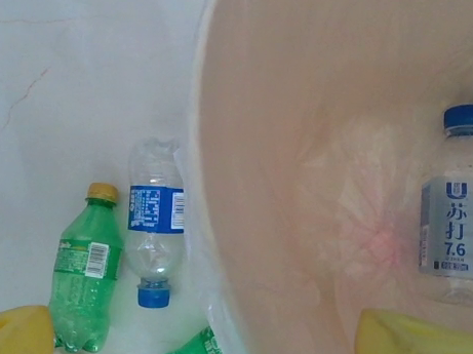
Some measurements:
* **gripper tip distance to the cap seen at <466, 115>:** 27.8 centimetres
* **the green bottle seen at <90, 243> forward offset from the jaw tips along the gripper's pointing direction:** 23.9 centimetres
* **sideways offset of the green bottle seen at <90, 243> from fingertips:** left by 10.4 centimetres
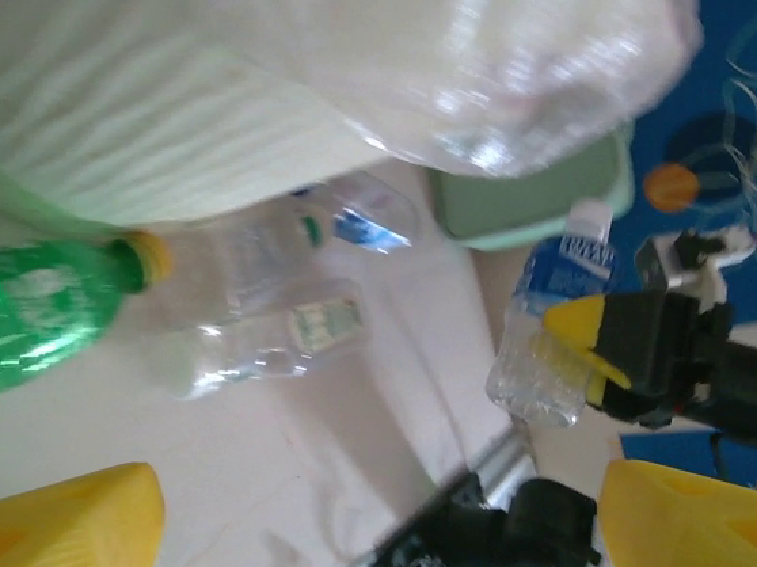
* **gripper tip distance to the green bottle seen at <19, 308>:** 18.9 centimetres
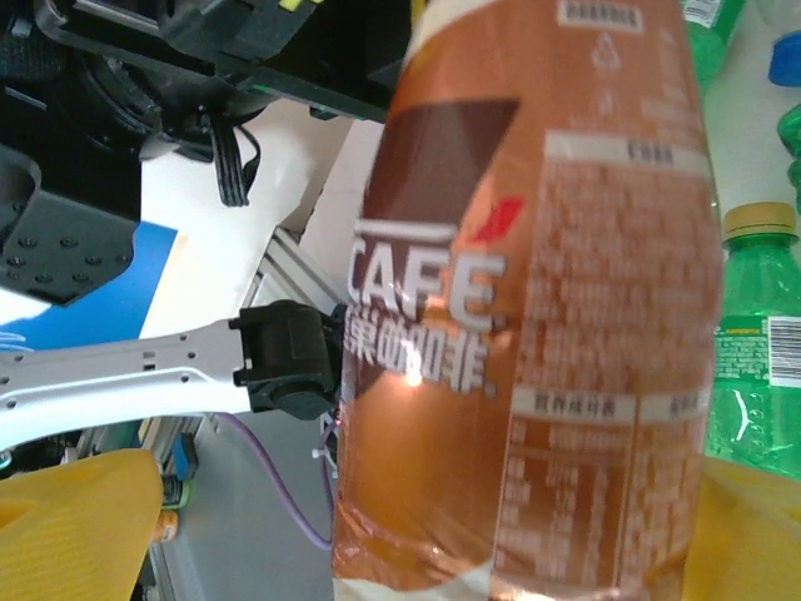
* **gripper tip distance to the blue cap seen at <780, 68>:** 31.0 centimetres
